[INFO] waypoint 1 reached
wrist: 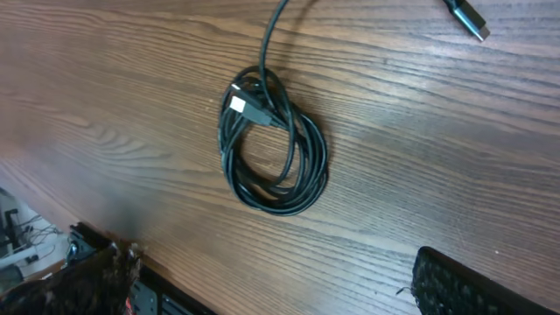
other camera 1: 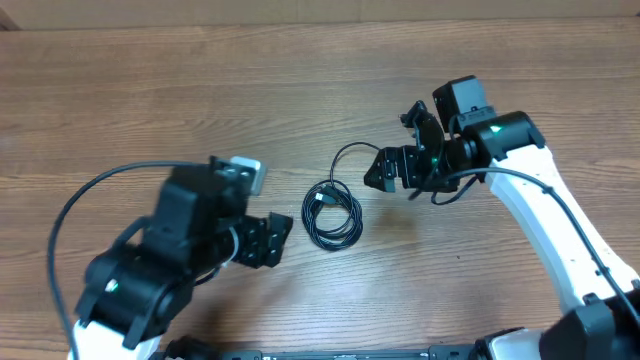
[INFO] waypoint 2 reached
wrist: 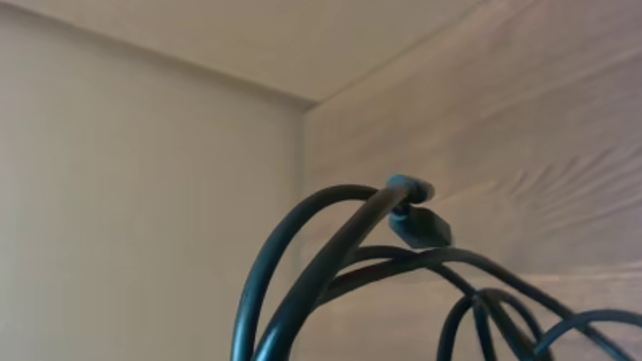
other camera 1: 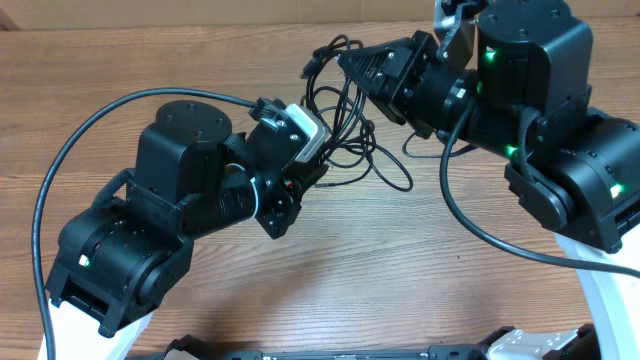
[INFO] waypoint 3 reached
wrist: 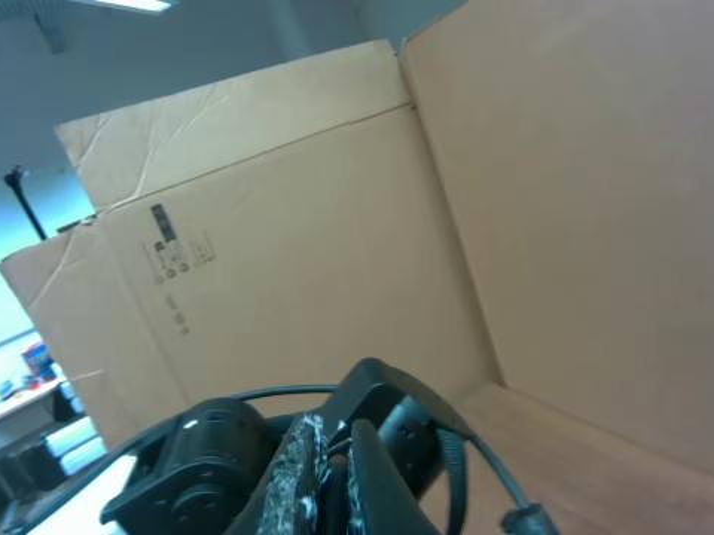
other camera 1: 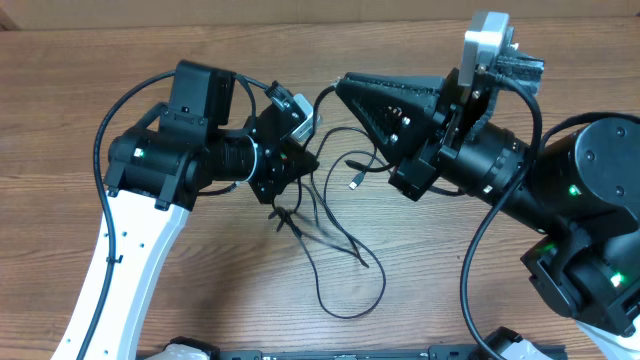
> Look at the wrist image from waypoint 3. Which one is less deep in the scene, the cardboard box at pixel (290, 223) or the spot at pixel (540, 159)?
The spot at pixel (540, 159)
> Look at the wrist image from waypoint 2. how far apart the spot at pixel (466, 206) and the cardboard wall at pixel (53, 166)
65.5 cm
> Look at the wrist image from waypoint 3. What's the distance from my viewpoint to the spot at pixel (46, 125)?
314.2 cm
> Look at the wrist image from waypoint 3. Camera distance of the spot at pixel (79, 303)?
75.8 cm
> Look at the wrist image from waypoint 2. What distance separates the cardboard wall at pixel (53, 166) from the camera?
83.7 cm
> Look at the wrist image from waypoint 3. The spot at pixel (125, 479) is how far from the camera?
25.3 cm
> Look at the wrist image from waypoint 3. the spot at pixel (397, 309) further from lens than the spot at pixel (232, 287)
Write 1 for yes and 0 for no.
1
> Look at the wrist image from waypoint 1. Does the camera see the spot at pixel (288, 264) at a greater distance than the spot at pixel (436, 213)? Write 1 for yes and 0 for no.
1
